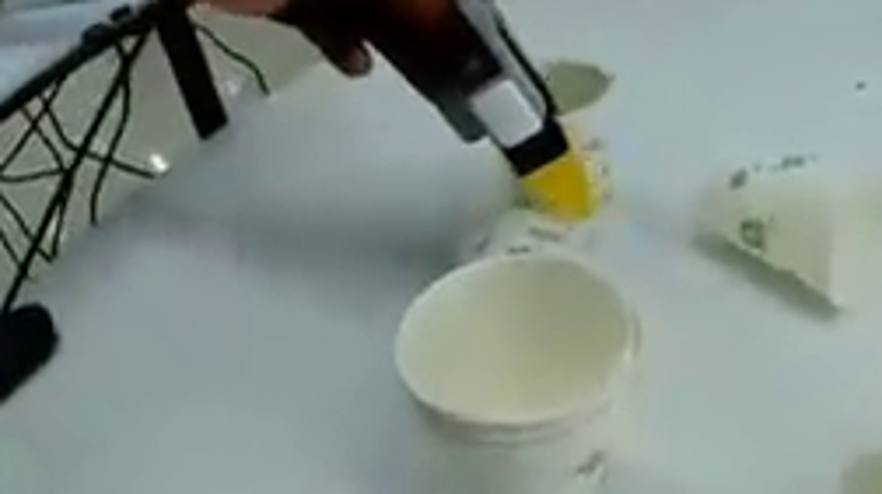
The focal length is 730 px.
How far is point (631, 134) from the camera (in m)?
0.48
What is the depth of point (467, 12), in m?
0.27
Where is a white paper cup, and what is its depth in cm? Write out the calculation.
Position in the image: (516, 355)
Endpoints: (437, 445), (636, 349)
Apparent size = √((636 − 437)² + (445 − 349)²) = 221 px
Real size ≈ 6.5 cm
Distance from the camera = focal length × real size / apparent size = 730 × 6.5 / 221 = 21.5 cm
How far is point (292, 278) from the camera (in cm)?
41.9
